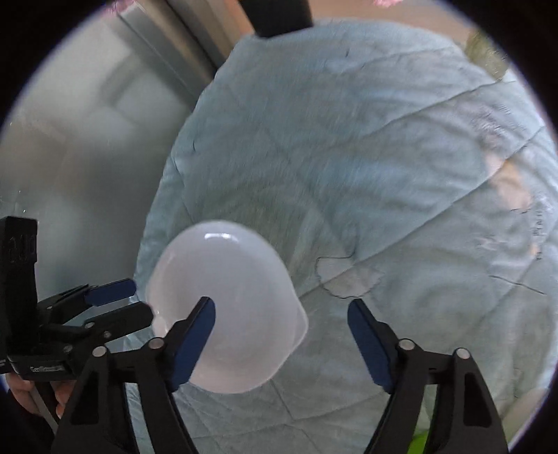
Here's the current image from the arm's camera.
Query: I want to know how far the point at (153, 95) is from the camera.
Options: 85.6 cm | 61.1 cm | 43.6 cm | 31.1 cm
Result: 43.6 cm
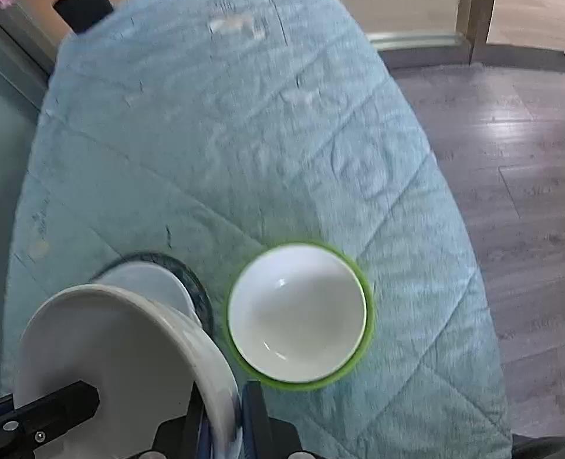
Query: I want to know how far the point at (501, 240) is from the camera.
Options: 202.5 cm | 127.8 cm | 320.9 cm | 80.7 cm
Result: 80.7 cm
